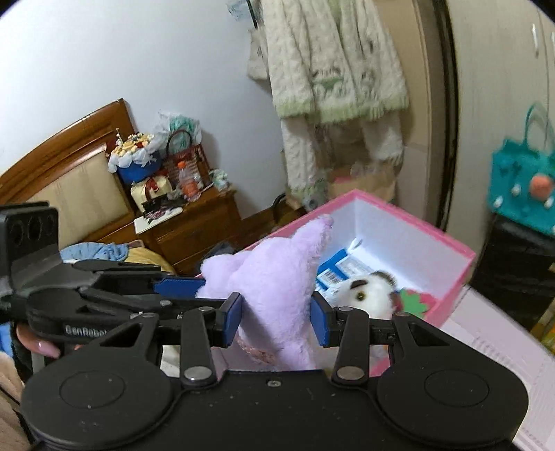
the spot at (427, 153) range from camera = 95.8 cm
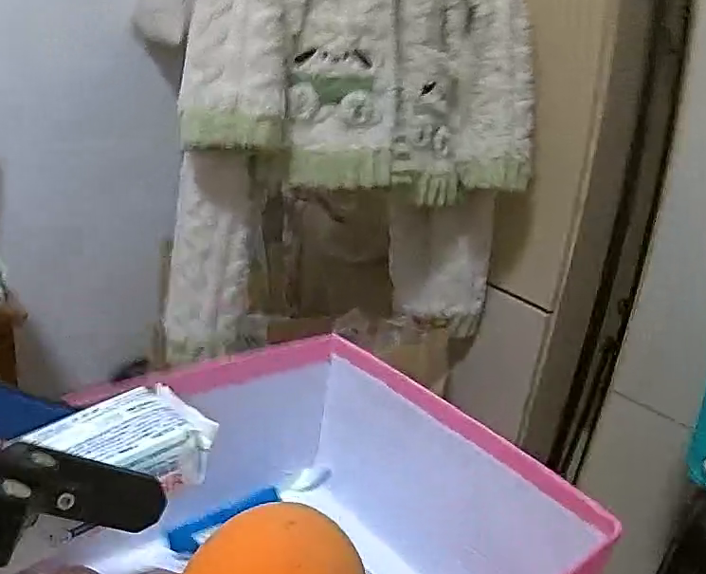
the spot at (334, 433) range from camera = 42.6 cm
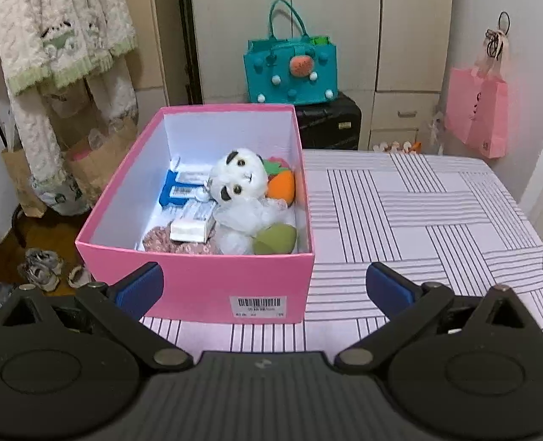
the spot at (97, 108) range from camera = 106.5 cm
